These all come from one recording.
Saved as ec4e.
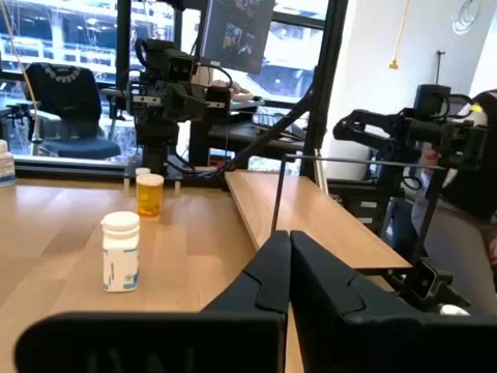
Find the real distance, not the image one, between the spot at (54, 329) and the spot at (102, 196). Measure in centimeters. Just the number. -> 67.4
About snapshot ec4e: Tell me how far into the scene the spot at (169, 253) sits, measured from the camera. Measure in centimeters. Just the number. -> 48.4
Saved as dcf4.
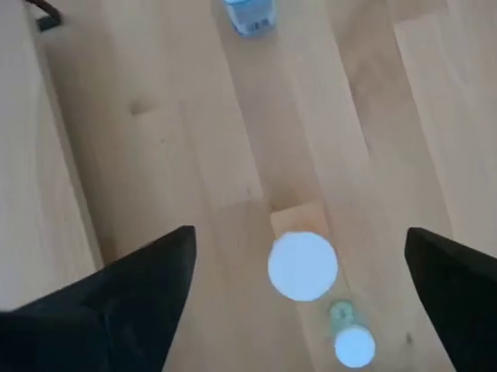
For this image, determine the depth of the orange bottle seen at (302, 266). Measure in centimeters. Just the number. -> 21.6
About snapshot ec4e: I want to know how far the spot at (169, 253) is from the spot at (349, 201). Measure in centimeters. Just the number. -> 54.1
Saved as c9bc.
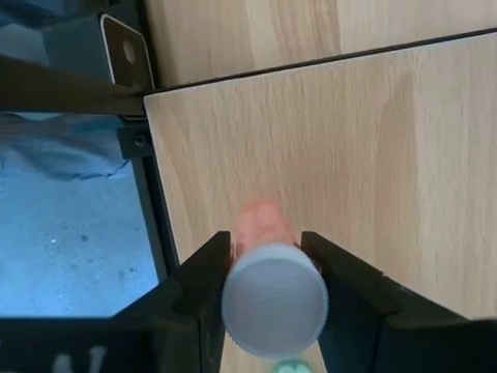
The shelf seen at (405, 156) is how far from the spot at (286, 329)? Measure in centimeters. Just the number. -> 9.6
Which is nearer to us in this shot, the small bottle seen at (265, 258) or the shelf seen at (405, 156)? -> small bottle
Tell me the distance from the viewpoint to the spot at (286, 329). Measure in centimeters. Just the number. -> 7.6
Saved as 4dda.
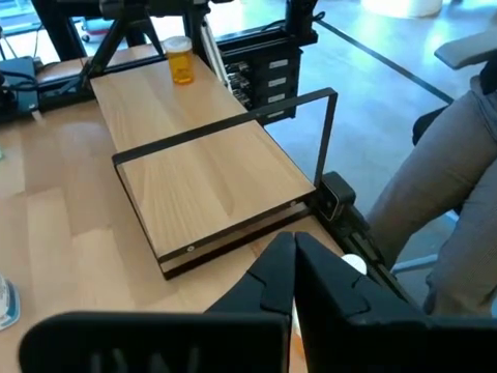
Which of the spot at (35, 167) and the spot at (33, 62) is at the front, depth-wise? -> spot at (35, 167)
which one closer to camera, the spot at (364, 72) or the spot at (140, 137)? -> spot at (140, 137)
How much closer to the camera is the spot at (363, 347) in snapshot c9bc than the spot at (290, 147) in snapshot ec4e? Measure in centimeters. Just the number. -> 93.5
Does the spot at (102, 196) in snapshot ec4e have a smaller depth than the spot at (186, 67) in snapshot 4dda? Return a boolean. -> False
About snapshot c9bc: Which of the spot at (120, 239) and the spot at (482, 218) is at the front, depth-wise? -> spot at (482, 218)
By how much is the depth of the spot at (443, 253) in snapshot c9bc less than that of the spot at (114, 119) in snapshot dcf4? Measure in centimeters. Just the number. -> 15.9
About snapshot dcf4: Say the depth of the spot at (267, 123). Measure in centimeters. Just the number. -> 28.8
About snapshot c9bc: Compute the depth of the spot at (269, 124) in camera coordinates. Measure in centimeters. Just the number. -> 13.9
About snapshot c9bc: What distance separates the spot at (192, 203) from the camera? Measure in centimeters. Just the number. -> 14.8
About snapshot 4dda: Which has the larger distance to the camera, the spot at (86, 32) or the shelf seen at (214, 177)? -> spot at (86, 32)
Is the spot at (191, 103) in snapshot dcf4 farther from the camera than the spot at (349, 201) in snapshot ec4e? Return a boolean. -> False
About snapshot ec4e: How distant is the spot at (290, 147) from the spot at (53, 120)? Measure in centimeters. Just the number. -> 240.0
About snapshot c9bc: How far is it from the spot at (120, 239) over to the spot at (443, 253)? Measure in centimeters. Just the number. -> 90.6
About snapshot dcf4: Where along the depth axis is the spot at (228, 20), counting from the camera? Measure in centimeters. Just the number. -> 29.2
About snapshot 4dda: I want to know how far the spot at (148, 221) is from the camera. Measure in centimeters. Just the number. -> 37.9
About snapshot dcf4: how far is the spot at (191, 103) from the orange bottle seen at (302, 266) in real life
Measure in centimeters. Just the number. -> 17.0
